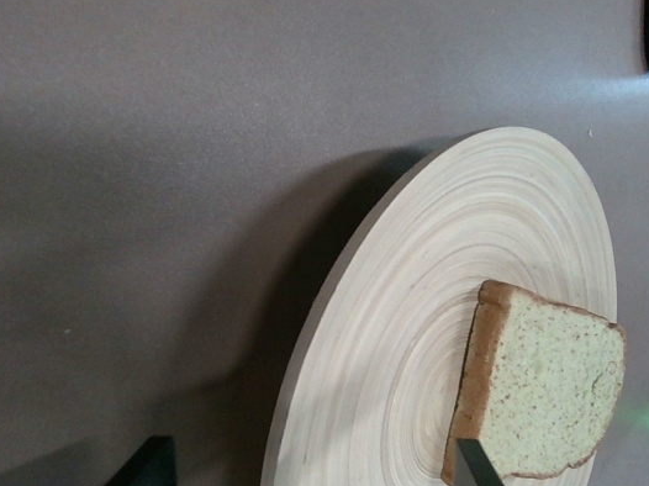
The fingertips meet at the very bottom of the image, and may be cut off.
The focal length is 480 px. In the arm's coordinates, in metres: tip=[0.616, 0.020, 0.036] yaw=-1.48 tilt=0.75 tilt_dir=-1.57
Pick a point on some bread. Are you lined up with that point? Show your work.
Bread: at (544, 366)
Where the gripper would land if it went straight down: (299, 458)
Error right in the picture ≈ 0.181 m
Error up in the picture ≈ -0.008 m, ignoring height (the point only appears above the landing spot because of the viewpoint)
Picture right, in the arm's axes = (cos(yaw), sin(yaw)) = (cos(-1.48), sin(-1.48)) = (0.091, -0.996)
Picture up, in the arm's axes = (-sin(yaw), cos(yaw)) = (0.996, 0.091)
Move = error right · picture right + error up · picture up = 0.181 · (0.091, -0.996) + (-0.008) · (0.996, 0.091) = (0.009, -0.181) m
Goal = tip + move = (0.616, 0.020) + (0.009, -0.181) = (0.625, -0.161) m
Distance to move = √(0.009² + (-0.181)²) = 0.181 m
Lined up (within 0.02 m)? 0.181 ≥ 0.02, so no
